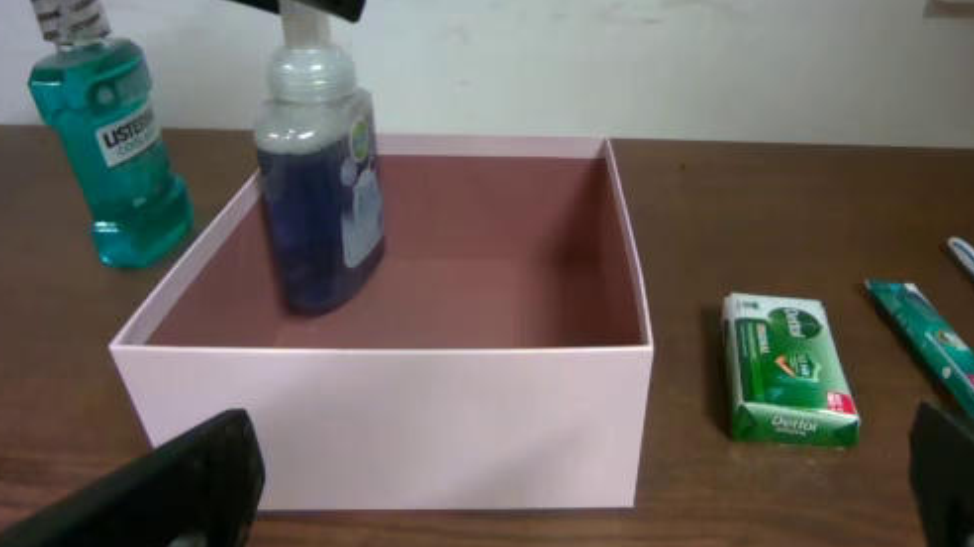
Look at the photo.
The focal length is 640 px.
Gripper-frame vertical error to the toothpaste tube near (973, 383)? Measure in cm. down by 14
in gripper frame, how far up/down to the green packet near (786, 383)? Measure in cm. down by 13
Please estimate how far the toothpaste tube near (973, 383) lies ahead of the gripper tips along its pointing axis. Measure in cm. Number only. 18
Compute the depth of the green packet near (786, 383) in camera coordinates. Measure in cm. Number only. 31
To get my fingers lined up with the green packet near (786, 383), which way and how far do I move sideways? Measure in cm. right by 10
